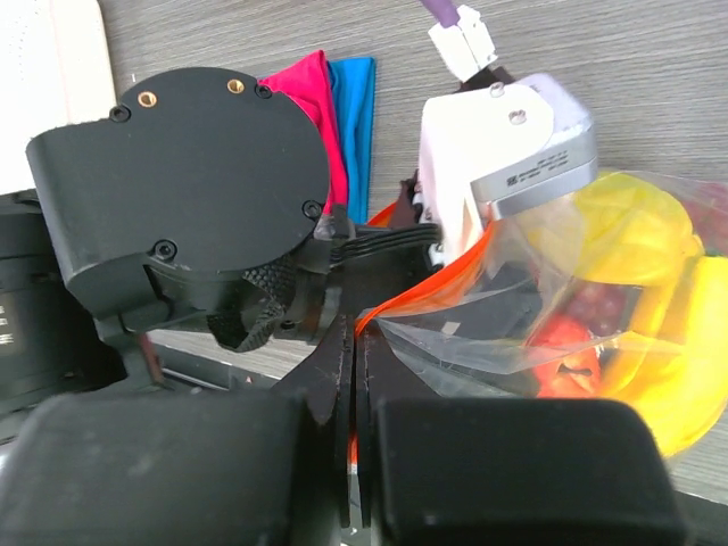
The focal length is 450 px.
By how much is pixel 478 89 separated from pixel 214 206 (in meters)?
0.109

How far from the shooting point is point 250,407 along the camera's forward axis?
0.112ft

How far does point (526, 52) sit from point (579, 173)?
0.227m

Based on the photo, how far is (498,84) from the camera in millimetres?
157

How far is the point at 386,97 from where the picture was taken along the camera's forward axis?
1.254 ft

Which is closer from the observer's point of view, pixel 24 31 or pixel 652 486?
pixel 652 486

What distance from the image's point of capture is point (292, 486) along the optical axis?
0.126 feet

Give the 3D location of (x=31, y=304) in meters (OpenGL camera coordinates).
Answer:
(-0.116, -0.011, -0.152)

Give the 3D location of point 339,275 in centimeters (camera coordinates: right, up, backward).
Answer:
(-1.1, -0.1, -18.4)

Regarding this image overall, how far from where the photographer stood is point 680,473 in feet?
0.968

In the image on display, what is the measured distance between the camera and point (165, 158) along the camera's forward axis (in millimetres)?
111

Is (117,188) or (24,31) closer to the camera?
(117,188)

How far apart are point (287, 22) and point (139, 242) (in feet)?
1.311

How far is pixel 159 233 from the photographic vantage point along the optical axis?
108 millimetres

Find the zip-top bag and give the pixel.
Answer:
(489, 341)

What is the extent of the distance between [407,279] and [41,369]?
0.461ft

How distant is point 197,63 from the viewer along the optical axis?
1.625ft
